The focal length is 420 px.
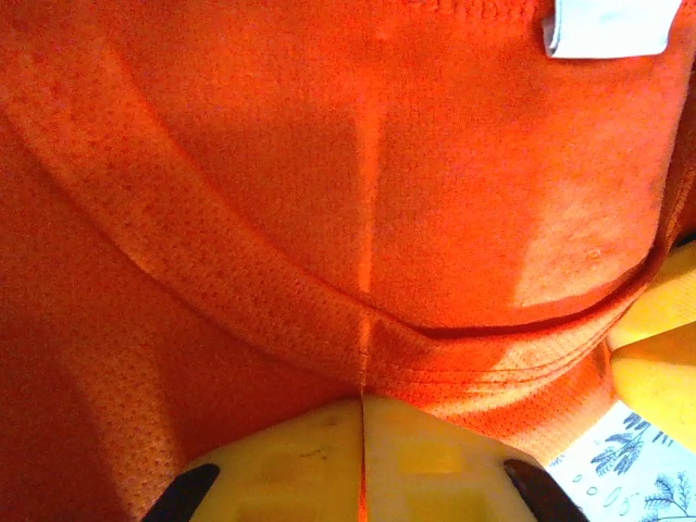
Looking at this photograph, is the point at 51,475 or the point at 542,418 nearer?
the point at 51,475

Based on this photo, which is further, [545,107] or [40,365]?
[545,107]

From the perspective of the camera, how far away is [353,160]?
8.3cm

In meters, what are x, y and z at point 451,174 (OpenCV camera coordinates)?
(0.022, -0.019, 0.092)

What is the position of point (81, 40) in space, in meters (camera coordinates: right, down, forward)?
(-0.040, -0.033, 0.063)

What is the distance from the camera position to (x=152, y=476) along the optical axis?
0.077 m

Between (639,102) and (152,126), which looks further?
(639,102)

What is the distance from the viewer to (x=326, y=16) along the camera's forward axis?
76 millimetres

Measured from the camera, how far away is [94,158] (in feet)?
0.217

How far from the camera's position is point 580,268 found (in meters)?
0.111

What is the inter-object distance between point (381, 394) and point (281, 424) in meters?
0.023

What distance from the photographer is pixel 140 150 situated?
68 mm

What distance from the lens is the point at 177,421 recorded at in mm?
78

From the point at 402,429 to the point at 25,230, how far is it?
0.069 metres

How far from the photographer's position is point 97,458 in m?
0.073

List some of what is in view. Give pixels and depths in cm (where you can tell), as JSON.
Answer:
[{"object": "t-shirt", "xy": [359, 185], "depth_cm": 8.5}, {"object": "white label", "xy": [604, 27]}]

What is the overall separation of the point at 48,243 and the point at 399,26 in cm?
7.4

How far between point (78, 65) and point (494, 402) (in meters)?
0.110
